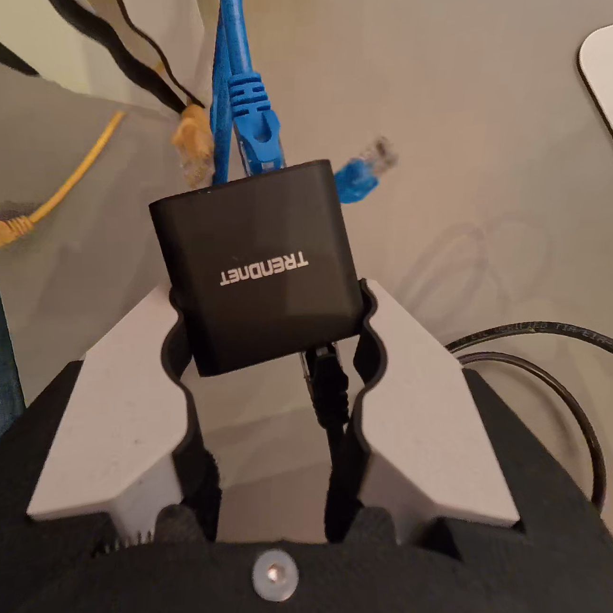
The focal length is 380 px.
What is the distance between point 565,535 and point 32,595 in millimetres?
77

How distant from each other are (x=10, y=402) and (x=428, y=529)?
0.970 feet

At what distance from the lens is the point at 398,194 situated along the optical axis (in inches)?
11.11

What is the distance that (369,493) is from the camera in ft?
0.239

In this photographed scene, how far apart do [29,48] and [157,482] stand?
14.3 centimetres

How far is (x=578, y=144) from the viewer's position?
1.002ft

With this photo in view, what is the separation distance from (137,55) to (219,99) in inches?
7.19

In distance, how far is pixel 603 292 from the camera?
28.6 centimetres

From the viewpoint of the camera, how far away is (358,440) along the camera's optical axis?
0.073 meters

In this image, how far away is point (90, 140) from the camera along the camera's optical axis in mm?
262

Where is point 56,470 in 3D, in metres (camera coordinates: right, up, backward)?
(-0.044, -0.029, -0.062)

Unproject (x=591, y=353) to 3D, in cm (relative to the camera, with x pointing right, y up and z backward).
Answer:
(18.9, -3.2, -27.6)

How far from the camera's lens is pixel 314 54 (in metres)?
0.295

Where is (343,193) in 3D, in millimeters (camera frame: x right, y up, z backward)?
(13, 43, -148)

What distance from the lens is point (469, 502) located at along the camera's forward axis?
6.4 cm

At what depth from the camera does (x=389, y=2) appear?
0.310m
